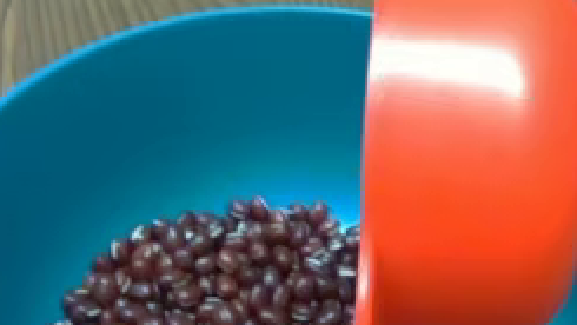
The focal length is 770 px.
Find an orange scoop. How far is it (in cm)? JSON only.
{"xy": [481, 64], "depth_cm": 9.6}
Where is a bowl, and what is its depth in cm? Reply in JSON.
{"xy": [199, 114], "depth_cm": 21.1}
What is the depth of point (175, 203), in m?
0.218
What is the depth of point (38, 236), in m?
0.180
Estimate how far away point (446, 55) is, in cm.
9.6
